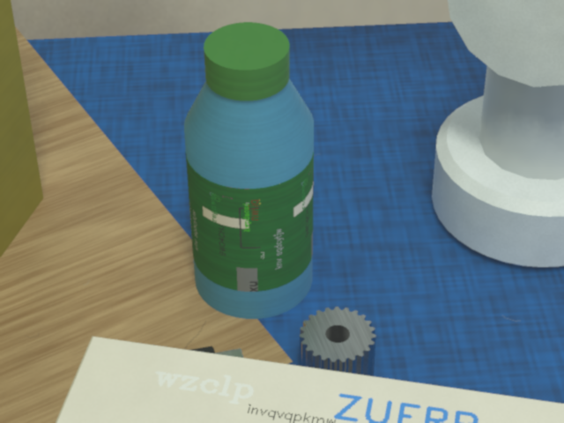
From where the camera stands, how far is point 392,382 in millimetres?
416

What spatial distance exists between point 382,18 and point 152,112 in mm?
367

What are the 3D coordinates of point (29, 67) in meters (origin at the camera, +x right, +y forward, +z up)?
(-0.124, 0.649, 0.071)

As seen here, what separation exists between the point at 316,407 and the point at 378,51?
288mm

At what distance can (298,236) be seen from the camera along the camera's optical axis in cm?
50.0

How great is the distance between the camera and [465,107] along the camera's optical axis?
56.4 centimetres

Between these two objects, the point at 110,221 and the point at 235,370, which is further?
the point at 110,221

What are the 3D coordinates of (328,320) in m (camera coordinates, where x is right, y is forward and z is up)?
(0.017, 0.487, -0.040)

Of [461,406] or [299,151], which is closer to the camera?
[461,406]

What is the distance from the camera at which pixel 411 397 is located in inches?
16.20

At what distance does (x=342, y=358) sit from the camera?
472 mm

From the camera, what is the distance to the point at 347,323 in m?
0.485

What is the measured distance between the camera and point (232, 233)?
0.489m

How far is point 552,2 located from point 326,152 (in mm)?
162

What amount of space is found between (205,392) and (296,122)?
11.0 centimetres

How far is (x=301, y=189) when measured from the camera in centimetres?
48.7

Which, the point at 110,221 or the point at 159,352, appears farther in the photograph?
the point at 110,221
